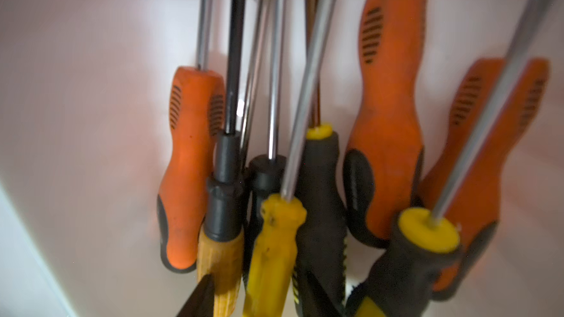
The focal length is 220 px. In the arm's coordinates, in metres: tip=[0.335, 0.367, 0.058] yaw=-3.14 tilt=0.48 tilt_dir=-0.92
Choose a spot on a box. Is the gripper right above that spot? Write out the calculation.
Box: at (62, 121)
Going straight down, the gripper lands at: (264, 285)
Error right in the image ≈ -0.058 m
Error up in the image ≈ 0.064 m
Image right, in the arm's axes = (cos(yaw), sin(yaw)) = (cos(-3.14), sin(-3.14)) = (-1.000, -0.002)
Image up, in the arm's axes = (-sin(yaw), cos(yaw)) = (0.002, -1.000)
Move = error right × image right + error up × image up = -0.058 × (-1.000, -0.002) + 0.064 × (0.002, -1.000) = (0.058, -0.064) m
Target = tip + move = (0.335, 0.367) + (0.058, -0.064) = (0.393, 0.303) m
Distance to move = √(0.058² + (-0.064)²) = 0.086 m
Lined up (within 0.02 m)? 0.086 ≥ 0.02, so no
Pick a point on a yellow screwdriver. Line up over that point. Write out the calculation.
Yellow screwdriver: at (276, 237)
Going straight down, the gripper lands at: (264, 285)
Error right in the image ≈ 0.008 m
Error up in the image ≈ 0.026 m
Image right, in the arm's axes = (cos(yaw), sin(yaw)) = (cos(-3.14), sin(-3.14)) = (-1.000, -0.002)
Image up, in the arm's axes = (-sin(yaw), cos(yaw)) = (0.002, -1.000)
Move = error right × image right + error up × image up = 0.008 × (-1.000, -0.002) + 0.026 × (0.002, -1.000) = (-0.008, -0.026) m
Target = tip + move = (0.335, 0.367) + (-0.008, -0.026) = (0.327, 0.341) m
Distance to move = √((-0.008)² + (-0.026)²) = 0.027 m
Lined up to begin with (within 0.02 m)? 0.027 ≥ 0.02, so no
